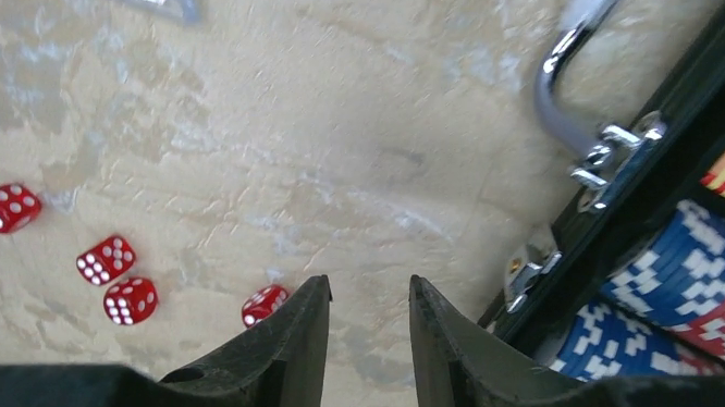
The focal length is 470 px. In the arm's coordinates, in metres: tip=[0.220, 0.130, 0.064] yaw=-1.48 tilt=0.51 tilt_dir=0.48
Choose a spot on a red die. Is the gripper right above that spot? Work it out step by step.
Red die: at (8, 207)
Spot straight below the gripper: (393, 246)
Offset right in the picture ≈ -0.175 m
Offset up in the picture ≈ 0.012 m
Picture right, in the arm's axes = (cos(yaw), sin(yaw)) = (cos(-1.48), sin(-1.48)) = (0.091, -0.996)
Picture up, in the arm's axes = (-sin(yaw), cos(yaw)) = (0.996, 0.091)
Move = offset right * picture right + offset up * picture up = -0.175 * (0.091, -0.996) + 0.012 * (0.996, 0.091) = (-0.004, 0.175) m
New position = tip + move = (0.220, 0.130) + (-0.004, 0.175) = (0.216, 0.305) m
Distance to move = sqrt((-0.004)^2 + 0.175^2) = 0.175 m
Lined up (within 0.02 m)? 0.175 >= 0.02, so no
